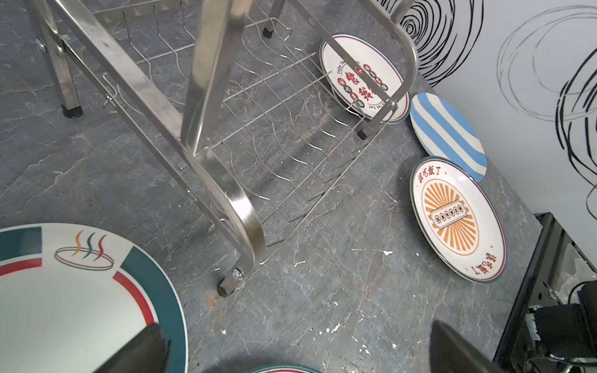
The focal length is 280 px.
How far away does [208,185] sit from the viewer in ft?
0.529

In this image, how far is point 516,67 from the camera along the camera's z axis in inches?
22.84

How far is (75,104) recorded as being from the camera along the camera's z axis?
0.276 meters

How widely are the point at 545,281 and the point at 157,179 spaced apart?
64.1 centimetres

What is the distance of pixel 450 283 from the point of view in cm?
41.8

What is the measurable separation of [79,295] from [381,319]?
300 mm

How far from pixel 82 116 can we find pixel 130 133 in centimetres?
4.6

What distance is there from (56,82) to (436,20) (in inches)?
28.82

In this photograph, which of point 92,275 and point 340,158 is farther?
point 340,158

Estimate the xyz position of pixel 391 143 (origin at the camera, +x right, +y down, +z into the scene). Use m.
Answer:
(0.165, -0.072, 0.500)

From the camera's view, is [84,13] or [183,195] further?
[183,195]

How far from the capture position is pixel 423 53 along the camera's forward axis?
701 millimetres

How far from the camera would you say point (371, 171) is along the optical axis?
0.445m

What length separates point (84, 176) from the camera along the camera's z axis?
0.879ft

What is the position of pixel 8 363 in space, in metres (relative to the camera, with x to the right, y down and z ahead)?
(-0.198, 0.112, 0.200)

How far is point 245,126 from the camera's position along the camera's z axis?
0.371 meters

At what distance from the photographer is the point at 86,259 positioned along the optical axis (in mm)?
233

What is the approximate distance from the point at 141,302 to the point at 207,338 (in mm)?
64

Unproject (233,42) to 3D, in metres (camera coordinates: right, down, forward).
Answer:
(-0.026, -0.054, 0.111)

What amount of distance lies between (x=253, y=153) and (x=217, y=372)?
21.7cm

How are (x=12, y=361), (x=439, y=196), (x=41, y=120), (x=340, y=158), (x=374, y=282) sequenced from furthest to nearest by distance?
1. (x=439, y=196)
2. (x=340, y=158)
3. (x=374, y=282)
4. (x=41, y=120)
5. (x=12, y=361)

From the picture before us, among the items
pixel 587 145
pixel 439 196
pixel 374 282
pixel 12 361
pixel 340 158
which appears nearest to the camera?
pixel 12 361

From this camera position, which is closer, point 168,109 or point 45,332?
point 168,109
